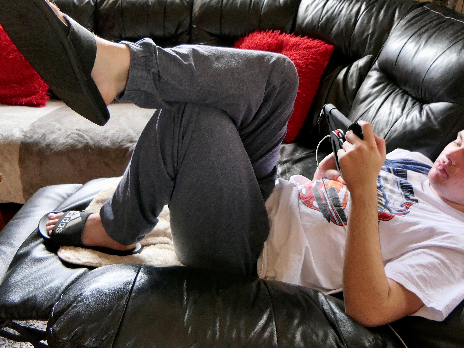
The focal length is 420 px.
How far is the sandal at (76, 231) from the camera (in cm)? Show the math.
Endpoints: (38, 229), (141, 244)
Physical size ≈ 27.4 cm
Size in pixels = sqrt((141 - 38)^2 + (244 - 229)^2) = 104 px
Distance from the camera = focal length * physical size / size in pixels = 420 * 27.4 / 104 = 110.7 cm
